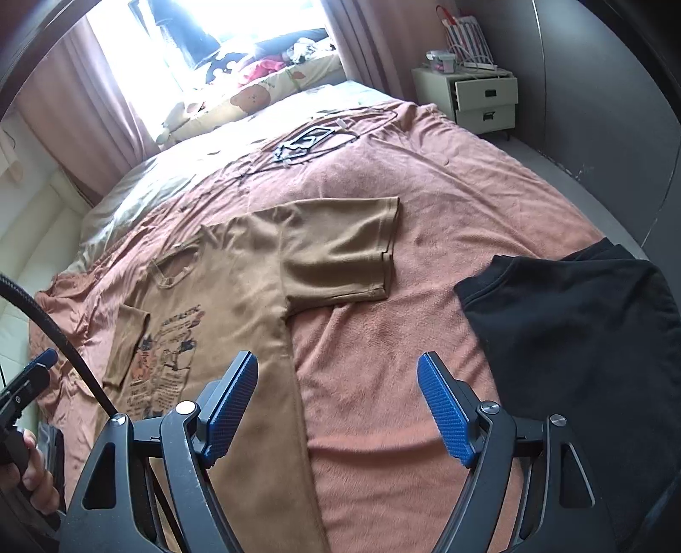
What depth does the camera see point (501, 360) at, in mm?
222
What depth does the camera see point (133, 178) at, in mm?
1080
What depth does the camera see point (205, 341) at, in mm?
381
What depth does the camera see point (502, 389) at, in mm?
206
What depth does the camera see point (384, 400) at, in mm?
253
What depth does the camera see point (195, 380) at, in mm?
341
